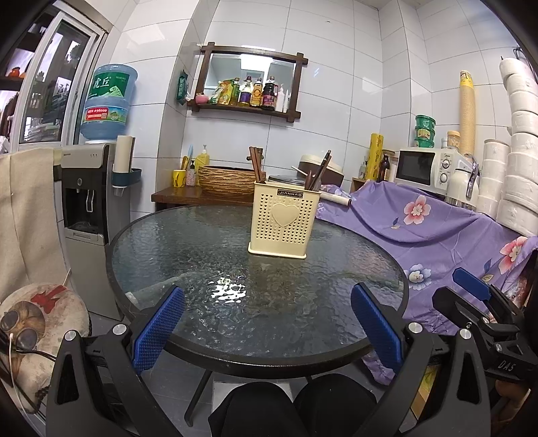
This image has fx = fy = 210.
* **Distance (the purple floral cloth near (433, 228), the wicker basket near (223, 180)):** 39 inches
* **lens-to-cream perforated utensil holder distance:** 17 inches
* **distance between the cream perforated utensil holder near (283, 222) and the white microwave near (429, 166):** 38 inches
